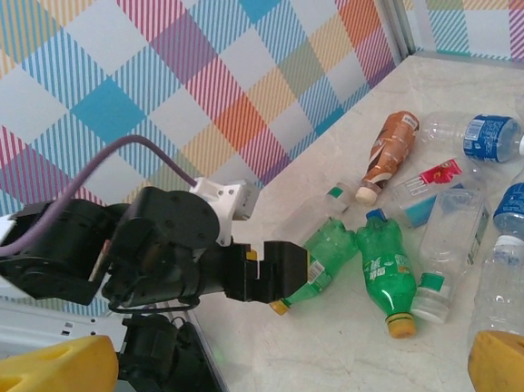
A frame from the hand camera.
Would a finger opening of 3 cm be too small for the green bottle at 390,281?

yep

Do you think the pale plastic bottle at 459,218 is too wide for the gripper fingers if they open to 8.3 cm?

nope

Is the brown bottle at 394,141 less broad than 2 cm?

nope

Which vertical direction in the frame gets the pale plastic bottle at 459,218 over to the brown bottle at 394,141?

up

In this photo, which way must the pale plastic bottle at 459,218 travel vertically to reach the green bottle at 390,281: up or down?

down

